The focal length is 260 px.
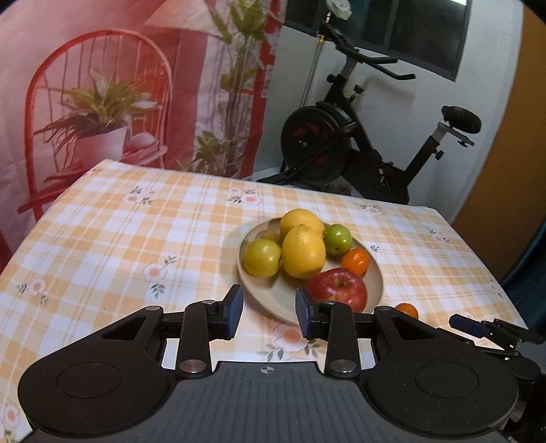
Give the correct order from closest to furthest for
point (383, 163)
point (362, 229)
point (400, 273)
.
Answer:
point (400, 273) → point (362, 229) → point (383, 163)

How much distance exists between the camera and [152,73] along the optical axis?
19.74 inches

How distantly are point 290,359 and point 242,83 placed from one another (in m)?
0.880

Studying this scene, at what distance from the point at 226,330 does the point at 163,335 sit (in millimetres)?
27

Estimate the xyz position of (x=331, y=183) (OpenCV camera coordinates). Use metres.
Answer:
(0.399, -0.298, 1.550)

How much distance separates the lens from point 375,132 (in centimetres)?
138.0

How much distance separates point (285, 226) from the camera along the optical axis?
1.127 feet

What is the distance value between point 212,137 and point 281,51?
0.895m

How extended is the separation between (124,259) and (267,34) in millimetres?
920

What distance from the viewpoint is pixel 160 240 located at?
334mm

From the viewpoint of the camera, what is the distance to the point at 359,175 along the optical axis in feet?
4.251

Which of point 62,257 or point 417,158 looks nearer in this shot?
point 62,257

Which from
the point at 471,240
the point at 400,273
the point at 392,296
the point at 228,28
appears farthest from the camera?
the point at 471,240

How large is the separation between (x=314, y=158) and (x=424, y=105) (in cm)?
74.1

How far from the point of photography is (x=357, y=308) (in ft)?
0.784

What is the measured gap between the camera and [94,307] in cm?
22.6

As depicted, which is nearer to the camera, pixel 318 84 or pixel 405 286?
pixel 405 286

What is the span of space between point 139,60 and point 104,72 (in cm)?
9.6

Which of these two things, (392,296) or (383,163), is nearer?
(392,296)

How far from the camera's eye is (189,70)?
593mm

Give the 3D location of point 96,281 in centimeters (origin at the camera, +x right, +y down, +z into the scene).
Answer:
(-20.5, 6.1, 25.3)

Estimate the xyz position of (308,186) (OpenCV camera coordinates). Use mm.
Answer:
(258, -281, 1569)

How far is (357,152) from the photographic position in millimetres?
1254
